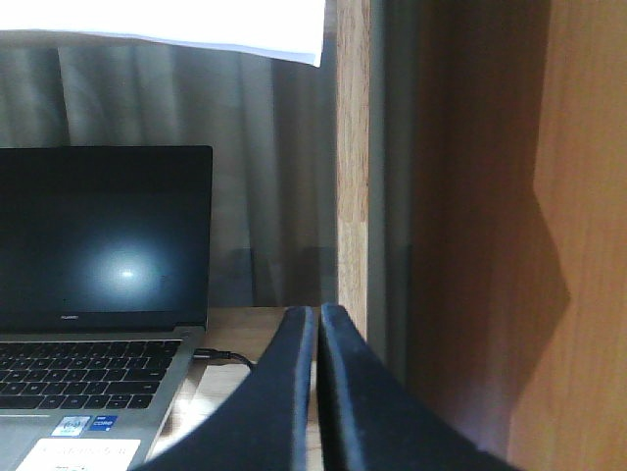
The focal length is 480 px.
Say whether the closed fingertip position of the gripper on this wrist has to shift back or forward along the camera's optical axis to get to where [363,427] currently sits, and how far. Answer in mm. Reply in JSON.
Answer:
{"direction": "back", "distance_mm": 51}

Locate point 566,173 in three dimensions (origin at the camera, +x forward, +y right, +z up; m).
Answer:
(0.376, 0.195, 0.036)

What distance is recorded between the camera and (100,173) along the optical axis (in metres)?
0.572

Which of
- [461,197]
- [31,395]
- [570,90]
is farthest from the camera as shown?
[461,197]

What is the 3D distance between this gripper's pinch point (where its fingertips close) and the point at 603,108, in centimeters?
31.1

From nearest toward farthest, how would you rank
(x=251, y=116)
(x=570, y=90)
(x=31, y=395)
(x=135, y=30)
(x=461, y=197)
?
1. (x=135, y=30)
2. (x=570, y=90)
3. (x=31, y=395)
4. (x=461, y=197)
5. (x=251, y=116)

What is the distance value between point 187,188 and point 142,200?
0.173 feet

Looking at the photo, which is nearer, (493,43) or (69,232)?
(493,43)

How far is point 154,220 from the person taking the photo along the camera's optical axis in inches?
22.11

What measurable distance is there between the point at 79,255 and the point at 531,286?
1.538 ft

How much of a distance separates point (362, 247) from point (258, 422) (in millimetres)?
245

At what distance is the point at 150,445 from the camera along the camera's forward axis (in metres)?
0.368

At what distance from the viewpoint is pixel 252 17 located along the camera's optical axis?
0.984 feet

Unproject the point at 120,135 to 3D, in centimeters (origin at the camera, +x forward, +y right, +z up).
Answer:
(68.9, -27.2, 11.8)

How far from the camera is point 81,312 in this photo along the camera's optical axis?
54.2 centimetres

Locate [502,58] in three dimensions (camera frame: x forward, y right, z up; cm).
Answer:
(44.6, 17.3, 14.7)

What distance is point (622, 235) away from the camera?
1.081 ft

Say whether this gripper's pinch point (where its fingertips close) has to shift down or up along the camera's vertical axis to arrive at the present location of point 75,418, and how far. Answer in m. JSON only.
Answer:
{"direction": "down", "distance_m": 0.131}

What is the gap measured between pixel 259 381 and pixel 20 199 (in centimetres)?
57.7

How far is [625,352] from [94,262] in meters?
0.510

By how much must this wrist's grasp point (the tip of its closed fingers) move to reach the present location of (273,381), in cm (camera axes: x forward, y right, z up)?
(-3.8, -0.7, 0.3)

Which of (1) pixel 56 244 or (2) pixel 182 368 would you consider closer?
(2) pixel 182 368

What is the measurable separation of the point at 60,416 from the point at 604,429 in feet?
1.372

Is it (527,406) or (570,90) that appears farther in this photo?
(527,406)

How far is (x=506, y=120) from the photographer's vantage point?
44.4 cm

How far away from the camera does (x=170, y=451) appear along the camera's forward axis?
6.1cm

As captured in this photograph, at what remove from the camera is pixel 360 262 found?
0.317m
